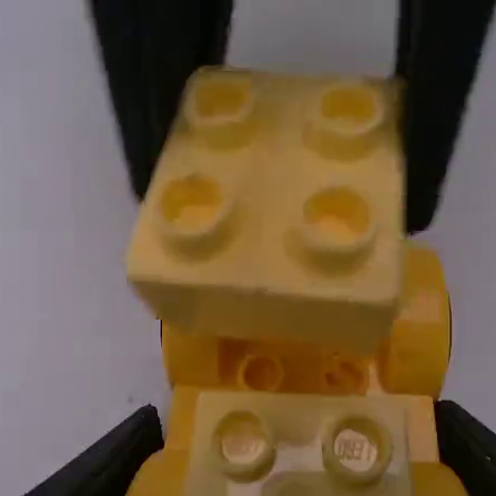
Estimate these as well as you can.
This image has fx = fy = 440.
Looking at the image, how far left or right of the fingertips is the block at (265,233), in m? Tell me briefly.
From here, 0.004m left.
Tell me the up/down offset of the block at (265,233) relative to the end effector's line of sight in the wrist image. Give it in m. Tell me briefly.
Go 0.054m up.
